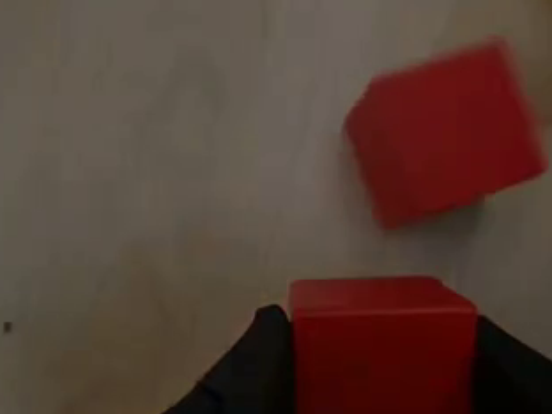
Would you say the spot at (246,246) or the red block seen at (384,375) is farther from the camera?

My answer is the spot at (246,246).

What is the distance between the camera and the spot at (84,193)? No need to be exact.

138 millimeters or so.

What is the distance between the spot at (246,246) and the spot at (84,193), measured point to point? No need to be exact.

Around 40 millimeters.

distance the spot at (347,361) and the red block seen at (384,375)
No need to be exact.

That's roughly 7 millimeters.

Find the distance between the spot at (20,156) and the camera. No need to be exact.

About 138 millimeters from the camera.

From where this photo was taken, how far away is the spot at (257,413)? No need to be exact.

That's 68 millimeters.

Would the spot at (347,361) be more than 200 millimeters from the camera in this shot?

No.

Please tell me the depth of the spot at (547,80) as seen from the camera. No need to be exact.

Close to 152 millimeters.

